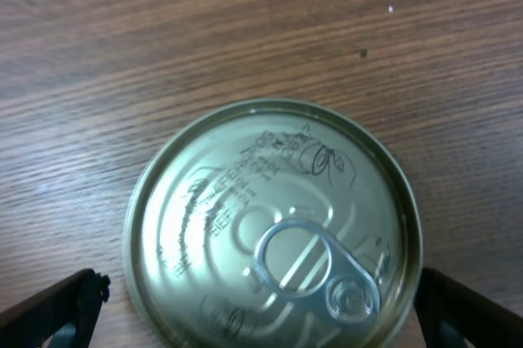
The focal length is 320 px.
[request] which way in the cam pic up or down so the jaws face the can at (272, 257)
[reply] Up.
